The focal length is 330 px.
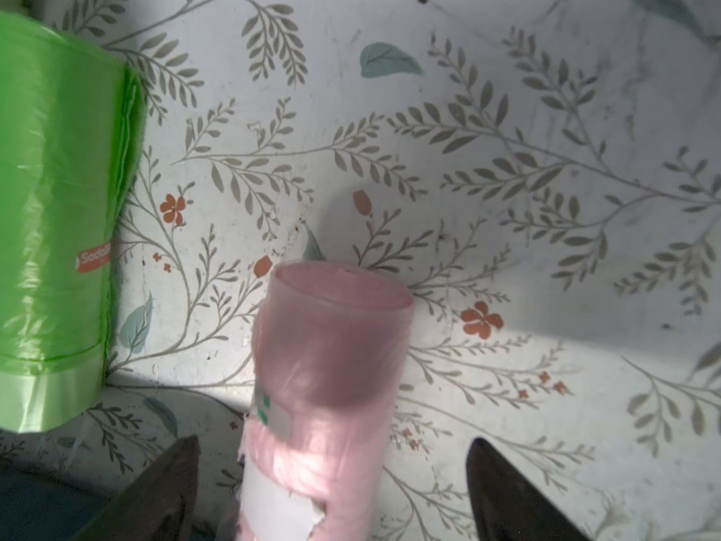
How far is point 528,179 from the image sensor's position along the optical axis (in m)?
0.121

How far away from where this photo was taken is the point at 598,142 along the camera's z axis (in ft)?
0.384

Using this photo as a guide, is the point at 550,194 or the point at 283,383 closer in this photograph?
the point at 283,383

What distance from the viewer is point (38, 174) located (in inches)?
4.11

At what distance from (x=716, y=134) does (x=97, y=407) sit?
28.0 cm

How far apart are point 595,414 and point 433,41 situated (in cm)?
14.3

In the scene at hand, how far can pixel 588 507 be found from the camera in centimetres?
14.0

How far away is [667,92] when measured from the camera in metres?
0.113

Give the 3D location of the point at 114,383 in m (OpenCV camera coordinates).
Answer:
(-0.127, 0.055, 0.158)

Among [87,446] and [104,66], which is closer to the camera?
[104,66]

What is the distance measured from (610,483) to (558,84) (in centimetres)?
14.2

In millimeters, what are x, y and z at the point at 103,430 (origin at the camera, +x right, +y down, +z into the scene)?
(-139, 80, 164)

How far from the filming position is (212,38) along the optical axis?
124 mm

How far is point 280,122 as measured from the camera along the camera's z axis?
5.00 inches

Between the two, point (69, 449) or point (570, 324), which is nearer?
point (570, 324)

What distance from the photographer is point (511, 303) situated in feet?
0.423

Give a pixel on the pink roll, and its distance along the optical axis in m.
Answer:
[326, 389], 0.093 m

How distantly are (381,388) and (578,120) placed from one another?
10.6cm
